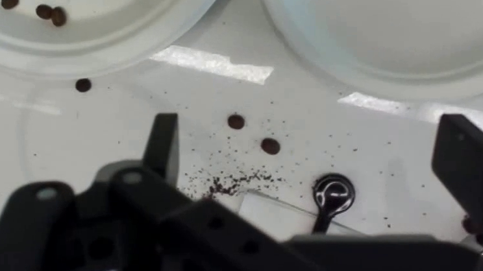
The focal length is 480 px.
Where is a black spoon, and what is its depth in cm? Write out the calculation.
Position in the image: (334, 192)
Edge pixels: (316, 203), (351, 203)
Size in pixels = 351 - 316 = 35 px
Actual size ≈ 1.9 cm
Distance = focal length · actual size / size in pixels = 480 · 1.9 / 35 = 26.1 cm
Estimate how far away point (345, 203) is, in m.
0.253
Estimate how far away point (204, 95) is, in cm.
25.7
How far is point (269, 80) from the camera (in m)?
0.248
